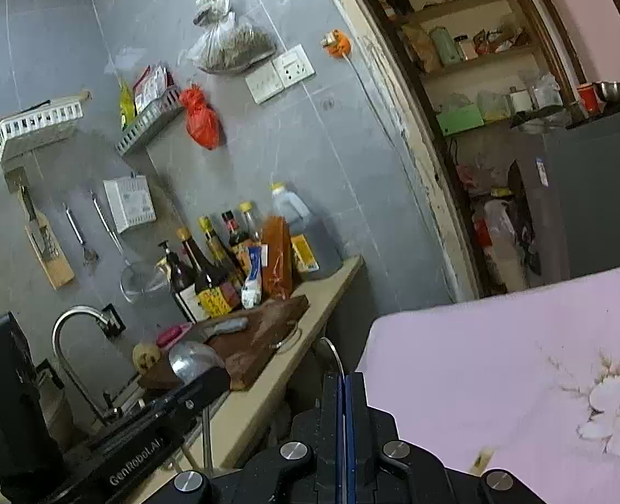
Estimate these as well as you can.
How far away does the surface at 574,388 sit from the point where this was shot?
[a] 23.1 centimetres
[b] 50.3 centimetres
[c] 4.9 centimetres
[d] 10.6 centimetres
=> a
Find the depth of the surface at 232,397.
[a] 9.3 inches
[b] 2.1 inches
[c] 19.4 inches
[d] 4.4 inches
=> c
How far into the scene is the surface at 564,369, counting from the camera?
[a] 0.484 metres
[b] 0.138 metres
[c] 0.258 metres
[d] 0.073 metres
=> c
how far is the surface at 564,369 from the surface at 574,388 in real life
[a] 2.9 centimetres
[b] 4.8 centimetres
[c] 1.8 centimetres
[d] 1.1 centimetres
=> a
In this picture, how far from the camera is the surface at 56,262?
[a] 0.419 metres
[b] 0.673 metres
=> b
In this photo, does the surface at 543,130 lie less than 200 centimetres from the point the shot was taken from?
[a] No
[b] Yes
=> b
